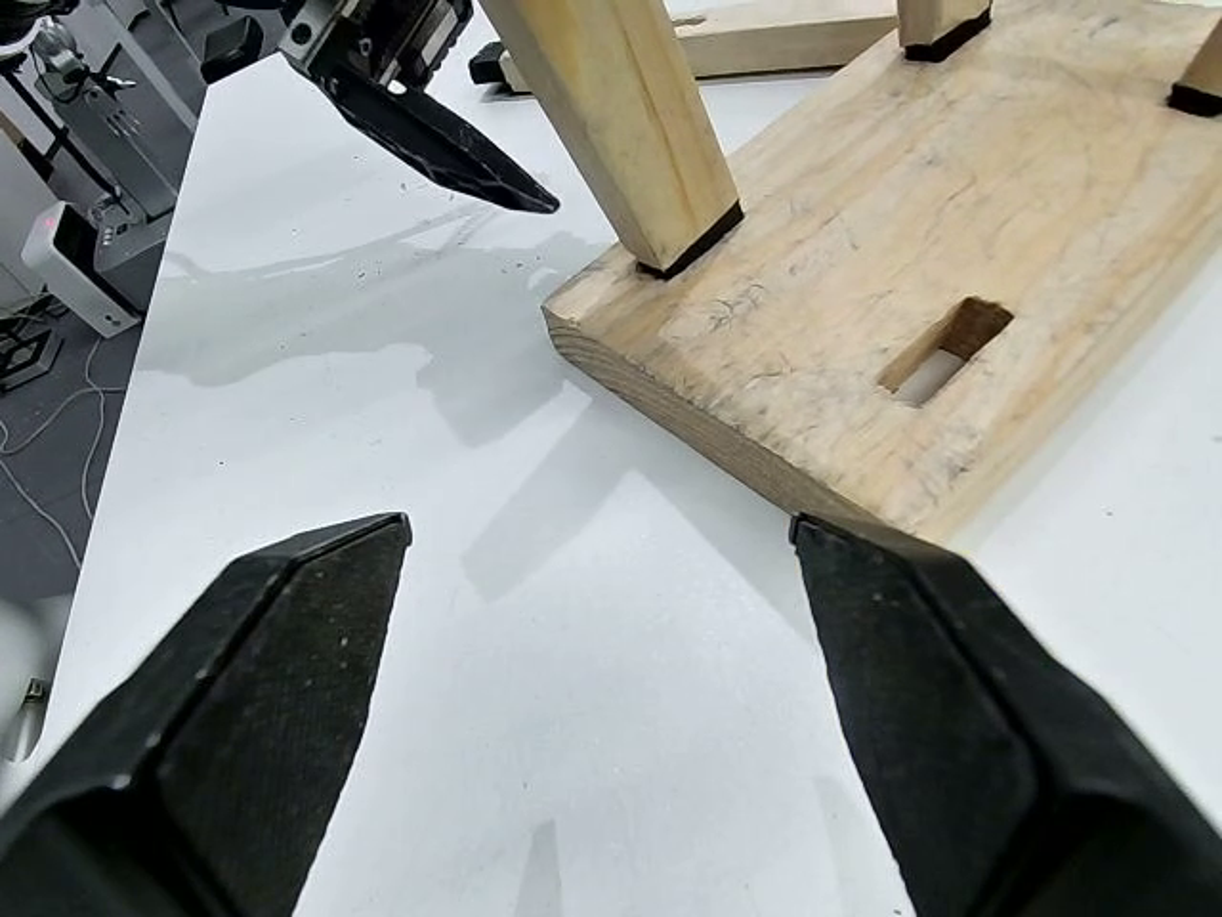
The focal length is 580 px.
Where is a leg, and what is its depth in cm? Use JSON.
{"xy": [604, 67], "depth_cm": 14.6}
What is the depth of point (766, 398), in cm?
15.0
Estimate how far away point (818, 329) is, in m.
0.157
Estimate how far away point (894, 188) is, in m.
0.179
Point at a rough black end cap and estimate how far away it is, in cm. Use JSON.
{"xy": [936, 52], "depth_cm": 20.6}
